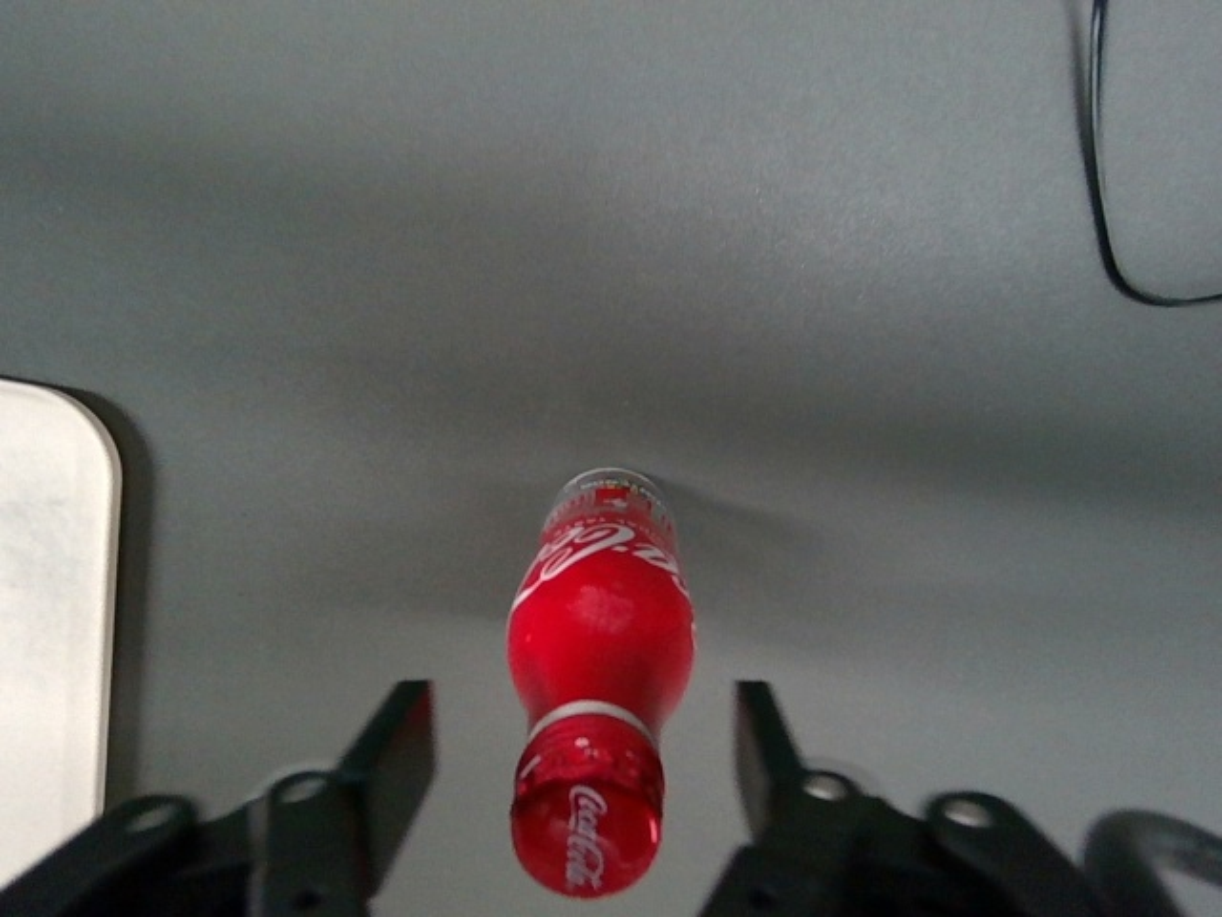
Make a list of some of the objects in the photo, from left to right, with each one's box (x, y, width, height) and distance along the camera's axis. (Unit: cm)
white rectangular board: [0, 380, 120, 505], 30.0 cm
red coca-cola bottle: [508, 470, 187, 428], 17.1 cm
thin black cable: [1083, 0, 139, 308], 27.2 cm

